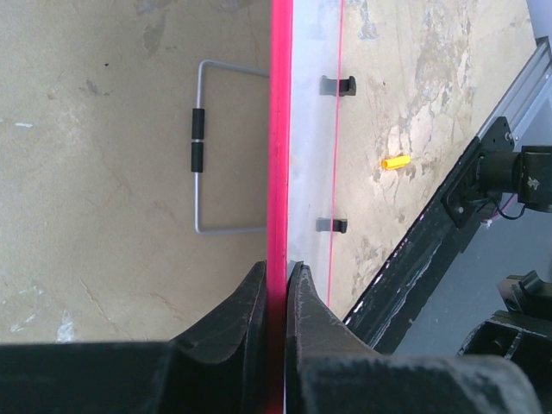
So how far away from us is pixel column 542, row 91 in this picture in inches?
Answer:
Approximately 25.6 inches
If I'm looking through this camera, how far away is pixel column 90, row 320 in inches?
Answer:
Approximately 12.1 inches
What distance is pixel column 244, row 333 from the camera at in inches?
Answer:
Approximately 3.2 inches
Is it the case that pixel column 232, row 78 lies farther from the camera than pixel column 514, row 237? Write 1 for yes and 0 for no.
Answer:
0
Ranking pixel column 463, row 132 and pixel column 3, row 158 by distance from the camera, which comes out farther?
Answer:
Pixel column 463, row 132
